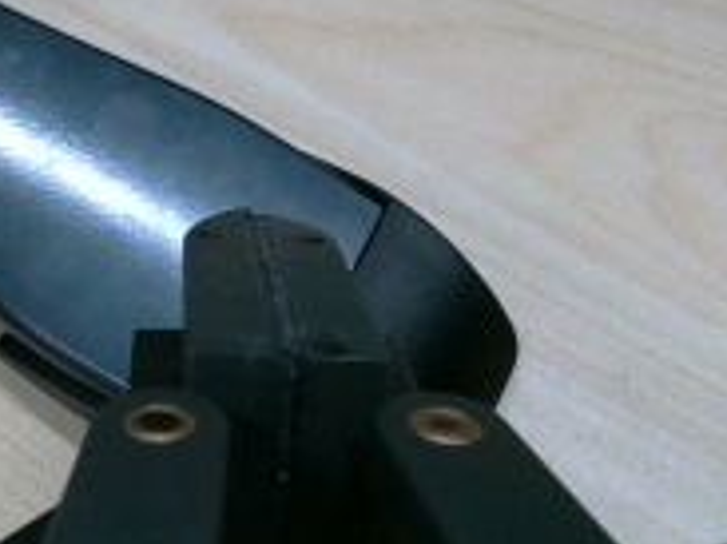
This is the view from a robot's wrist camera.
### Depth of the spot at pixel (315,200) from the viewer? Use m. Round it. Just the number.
0.13

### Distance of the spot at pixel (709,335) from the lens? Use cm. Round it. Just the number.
14

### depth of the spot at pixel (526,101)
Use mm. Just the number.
157

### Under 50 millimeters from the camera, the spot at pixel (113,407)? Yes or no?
no

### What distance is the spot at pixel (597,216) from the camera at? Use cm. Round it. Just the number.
15

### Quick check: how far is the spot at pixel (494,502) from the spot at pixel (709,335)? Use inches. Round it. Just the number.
3

